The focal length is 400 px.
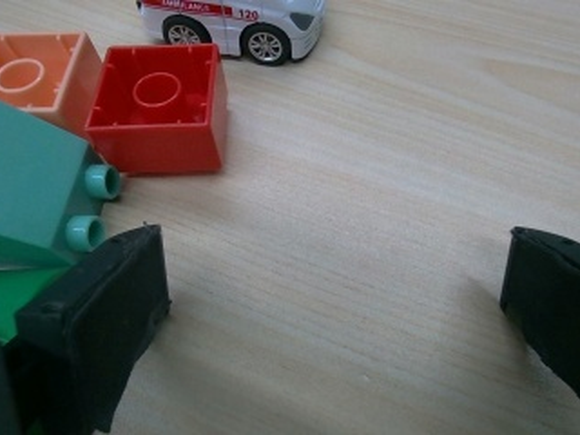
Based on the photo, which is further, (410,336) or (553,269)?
(410,336)

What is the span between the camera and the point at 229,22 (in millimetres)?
130

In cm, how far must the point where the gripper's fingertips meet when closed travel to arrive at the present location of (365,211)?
1.3

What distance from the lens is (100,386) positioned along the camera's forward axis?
0.204 feet

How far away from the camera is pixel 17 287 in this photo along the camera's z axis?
0.288 feet

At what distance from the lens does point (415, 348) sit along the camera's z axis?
94 millimetres

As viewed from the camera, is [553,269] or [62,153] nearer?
[553,269]

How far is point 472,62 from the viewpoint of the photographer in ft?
0.46

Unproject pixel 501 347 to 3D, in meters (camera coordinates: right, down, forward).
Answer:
(0.051, 0.031, 0.094)

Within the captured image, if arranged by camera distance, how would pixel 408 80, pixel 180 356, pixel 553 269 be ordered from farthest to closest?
pixel 408 80
pixel 180 356
pixel 553 269

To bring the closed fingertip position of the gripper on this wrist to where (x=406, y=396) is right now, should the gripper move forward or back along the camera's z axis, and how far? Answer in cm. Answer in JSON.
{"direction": "back", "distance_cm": 2.3}

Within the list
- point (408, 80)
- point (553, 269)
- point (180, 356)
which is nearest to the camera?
point (553, 269)

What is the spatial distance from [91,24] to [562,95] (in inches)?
6.97

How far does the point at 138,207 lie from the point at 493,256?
10.0cm

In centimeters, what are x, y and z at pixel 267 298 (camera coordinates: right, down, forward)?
(-0.6, 2.1, 10.1)

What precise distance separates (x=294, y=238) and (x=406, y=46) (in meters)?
0.09

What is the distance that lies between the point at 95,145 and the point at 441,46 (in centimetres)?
12.4

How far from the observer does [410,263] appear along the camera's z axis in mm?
105

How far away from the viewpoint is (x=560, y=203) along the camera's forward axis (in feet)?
0.37

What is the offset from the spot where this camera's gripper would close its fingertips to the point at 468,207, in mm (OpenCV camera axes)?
(40, -9, 0)

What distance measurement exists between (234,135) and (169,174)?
0.079ft

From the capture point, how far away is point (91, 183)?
0.10m

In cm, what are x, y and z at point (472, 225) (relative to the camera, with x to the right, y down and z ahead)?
(5.1, 0.2, 11.0)

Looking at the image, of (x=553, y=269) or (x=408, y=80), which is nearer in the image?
(x=553, y=269)

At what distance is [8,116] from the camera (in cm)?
9.4

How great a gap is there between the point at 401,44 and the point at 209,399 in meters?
0.14

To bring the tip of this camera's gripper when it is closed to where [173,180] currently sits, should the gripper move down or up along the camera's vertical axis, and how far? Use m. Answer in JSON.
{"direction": "up", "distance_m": 0.018}
